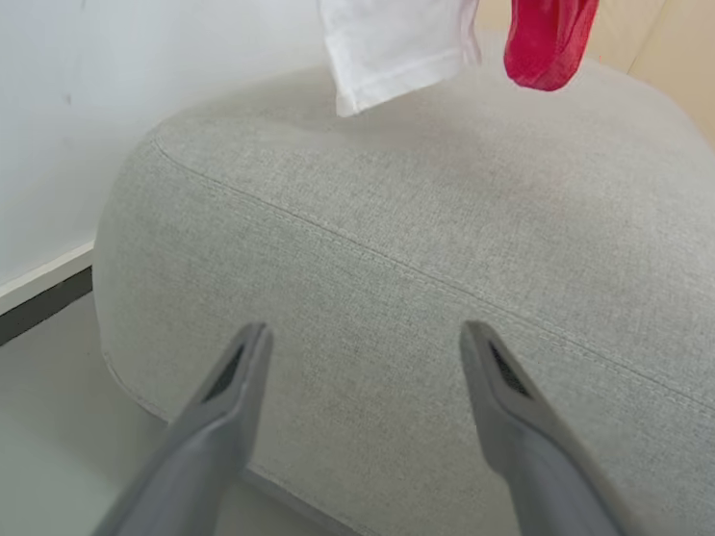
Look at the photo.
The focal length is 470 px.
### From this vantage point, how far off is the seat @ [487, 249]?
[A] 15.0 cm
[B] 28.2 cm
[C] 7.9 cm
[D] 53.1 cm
B

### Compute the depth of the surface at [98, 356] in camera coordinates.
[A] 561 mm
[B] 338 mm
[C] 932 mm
A

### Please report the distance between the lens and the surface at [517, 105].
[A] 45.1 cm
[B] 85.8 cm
A

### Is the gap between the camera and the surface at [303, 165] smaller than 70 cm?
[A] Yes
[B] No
A

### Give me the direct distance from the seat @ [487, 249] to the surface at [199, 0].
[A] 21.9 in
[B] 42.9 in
A

